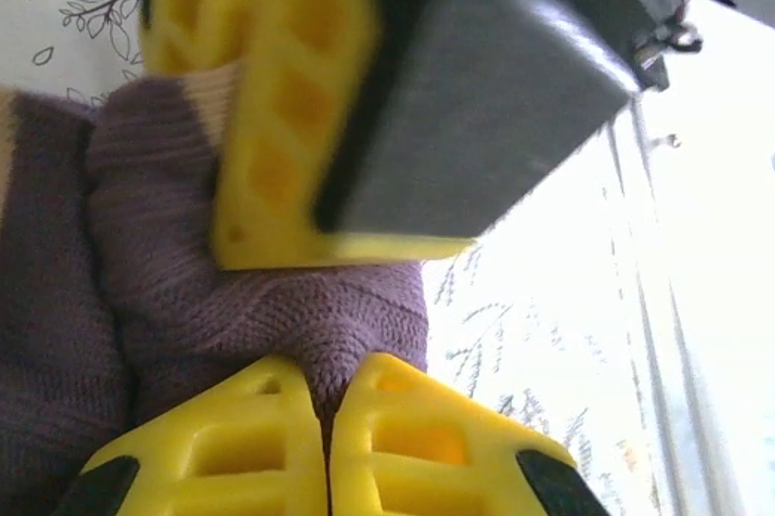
> Give the end-effector-frame move to the purple knit located at (207, 295), all three parts. Round it. Reply in plain English.
The fingertips need to go 0.02 m left, 0.02 m up and 0.00 m forward.
